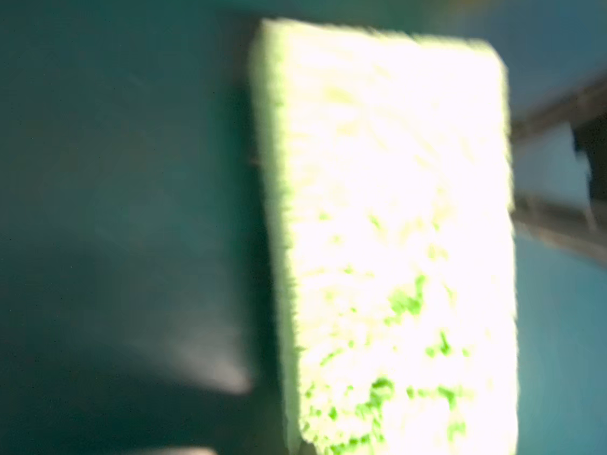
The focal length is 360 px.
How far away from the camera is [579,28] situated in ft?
0.734

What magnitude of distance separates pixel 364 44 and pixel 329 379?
84mm

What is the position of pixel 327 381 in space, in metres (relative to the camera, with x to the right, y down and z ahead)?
(0.006, 0.038, 0.093)

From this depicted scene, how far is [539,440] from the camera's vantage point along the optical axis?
0.589ft

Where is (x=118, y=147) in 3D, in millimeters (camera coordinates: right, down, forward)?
(-42, -17, 83)

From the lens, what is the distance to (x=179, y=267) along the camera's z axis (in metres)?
0.088

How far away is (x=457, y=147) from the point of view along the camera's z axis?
110 mm

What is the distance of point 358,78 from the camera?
3.91 inches

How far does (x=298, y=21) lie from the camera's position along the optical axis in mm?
112

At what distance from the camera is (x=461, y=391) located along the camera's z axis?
10.8 centimetres

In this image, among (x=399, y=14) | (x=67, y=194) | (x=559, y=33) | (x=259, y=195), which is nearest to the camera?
(x=67, y=194)

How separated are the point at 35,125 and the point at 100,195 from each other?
0.018m

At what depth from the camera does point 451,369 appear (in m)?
0.107

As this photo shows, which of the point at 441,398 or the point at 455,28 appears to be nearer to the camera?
the point at 441,398

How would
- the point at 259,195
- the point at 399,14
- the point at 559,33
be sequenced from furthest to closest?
1. the point at 559,33
2. the point at 399,14
3. the point at 259,195

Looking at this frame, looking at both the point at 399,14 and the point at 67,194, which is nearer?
the point at 67,194

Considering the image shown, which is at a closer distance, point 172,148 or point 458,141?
point 172,148

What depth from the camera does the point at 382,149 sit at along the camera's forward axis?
10.1cm

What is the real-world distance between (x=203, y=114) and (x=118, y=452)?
0.077m

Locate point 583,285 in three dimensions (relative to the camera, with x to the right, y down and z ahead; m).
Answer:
(0.162, 0.032, 0.212)

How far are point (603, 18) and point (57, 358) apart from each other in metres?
0.334

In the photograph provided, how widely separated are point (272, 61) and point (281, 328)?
0.211ft

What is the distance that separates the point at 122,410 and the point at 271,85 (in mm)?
80
